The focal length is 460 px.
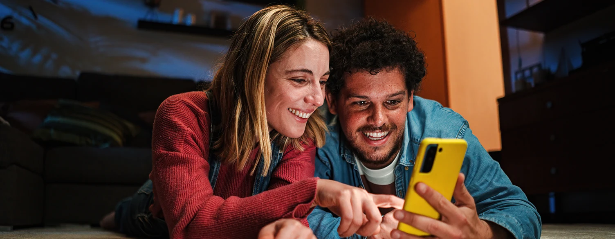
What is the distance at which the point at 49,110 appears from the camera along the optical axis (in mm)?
2711

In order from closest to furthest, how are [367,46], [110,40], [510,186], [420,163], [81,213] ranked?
[420,163], [510,186], [367,46], [81,213], [110,40]

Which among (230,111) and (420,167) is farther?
(230,111)

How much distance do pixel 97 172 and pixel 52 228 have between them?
340 mm

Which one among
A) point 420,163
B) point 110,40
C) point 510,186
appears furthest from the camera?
point 110,40

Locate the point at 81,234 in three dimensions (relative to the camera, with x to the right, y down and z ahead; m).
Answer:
(-0.80, 0.41, 1.64)

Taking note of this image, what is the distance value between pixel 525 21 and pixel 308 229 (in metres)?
2.43

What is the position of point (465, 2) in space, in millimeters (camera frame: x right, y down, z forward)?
(998, -735, 2924)

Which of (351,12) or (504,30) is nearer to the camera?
(504,30)

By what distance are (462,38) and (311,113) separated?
2048 mm

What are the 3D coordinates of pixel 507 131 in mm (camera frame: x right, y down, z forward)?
(1082, 65, 2510)

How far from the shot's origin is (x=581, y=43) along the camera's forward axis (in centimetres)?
256

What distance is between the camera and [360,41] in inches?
54.8

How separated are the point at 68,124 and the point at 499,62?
8.54ft

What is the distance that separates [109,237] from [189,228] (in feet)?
2.80

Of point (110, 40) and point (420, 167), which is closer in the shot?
point (420, 167)

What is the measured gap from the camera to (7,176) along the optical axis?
1.86 metres

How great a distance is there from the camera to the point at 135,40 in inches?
142

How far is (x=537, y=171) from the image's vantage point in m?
2.32

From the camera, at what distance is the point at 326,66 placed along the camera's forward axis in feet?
3.79

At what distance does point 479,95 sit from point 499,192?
1955 millimetres

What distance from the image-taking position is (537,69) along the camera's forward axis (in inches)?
109

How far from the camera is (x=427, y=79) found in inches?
118
